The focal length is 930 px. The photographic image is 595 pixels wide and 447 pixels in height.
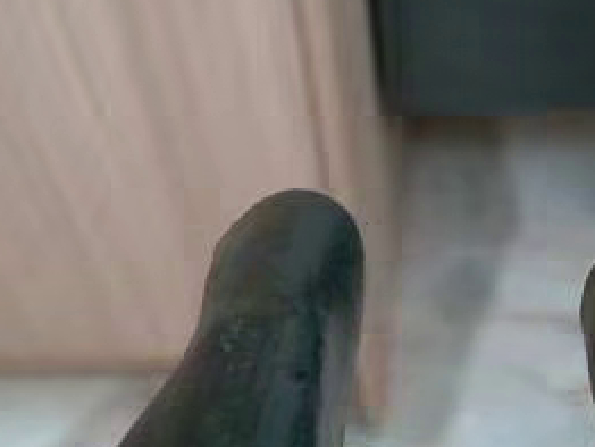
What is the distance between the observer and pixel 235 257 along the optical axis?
0.301 feet

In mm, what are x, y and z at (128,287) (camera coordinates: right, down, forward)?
(-126, 48, 712)

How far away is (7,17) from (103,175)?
124 mm

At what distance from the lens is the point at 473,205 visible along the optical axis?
3.225ft

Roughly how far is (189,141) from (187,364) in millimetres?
535

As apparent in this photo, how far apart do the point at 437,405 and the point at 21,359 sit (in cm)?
35.5

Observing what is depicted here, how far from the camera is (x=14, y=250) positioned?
27.59 inches

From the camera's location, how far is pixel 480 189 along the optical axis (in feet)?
3.282

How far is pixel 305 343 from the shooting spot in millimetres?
72

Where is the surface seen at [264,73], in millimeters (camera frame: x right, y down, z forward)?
(-19, -89, 554)

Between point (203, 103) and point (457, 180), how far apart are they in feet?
1.640

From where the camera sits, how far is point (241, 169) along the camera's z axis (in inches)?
24.02

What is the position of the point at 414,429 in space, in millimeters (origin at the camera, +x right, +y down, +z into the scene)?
(101, 178, 791)

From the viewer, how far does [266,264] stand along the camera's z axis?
8.6cm

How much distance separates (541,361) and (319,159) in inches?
13.80

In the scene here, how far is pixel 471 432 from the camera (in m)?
0.783

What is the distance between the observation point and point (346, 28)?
591mm
